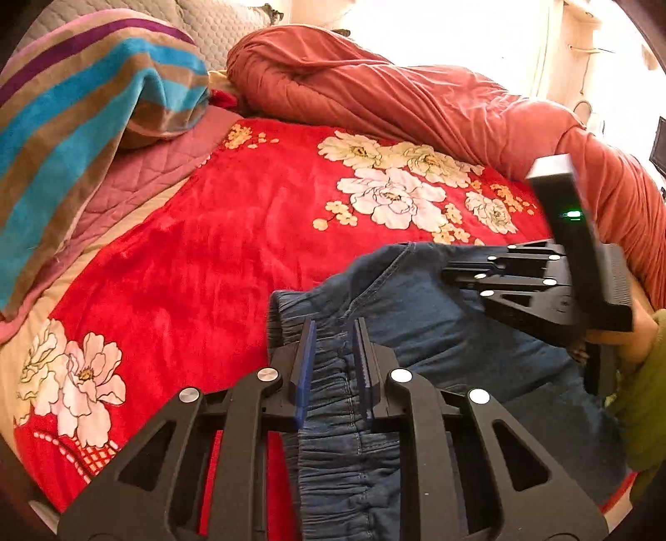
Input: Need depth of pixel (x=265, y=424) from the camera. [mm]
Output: The distance from the camera to pixel (x=265, y=424) is 61mm.
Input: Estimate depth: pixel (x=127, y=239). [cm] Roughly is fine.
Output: Looking through the camera, pixel (x=127, y=239) is about 21cm away.
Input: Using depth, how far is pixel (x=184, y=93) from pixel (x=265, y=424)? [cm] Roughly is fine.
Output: The distance separating pixel (x=184, y=93) and pixel (x=265, y=424) is roughly 51cm.
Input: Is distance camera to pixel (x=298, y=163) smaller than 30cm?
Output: No.
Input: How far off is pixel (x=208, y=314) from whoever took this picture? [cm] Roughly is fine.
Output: The estimated depth of pixel (x=208, y=314) from the camera is 18cm.
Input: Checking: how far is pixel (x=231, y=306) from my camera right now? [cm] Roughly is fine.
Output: The camera is separated from pixel (x=231, y=306) by 19cm.
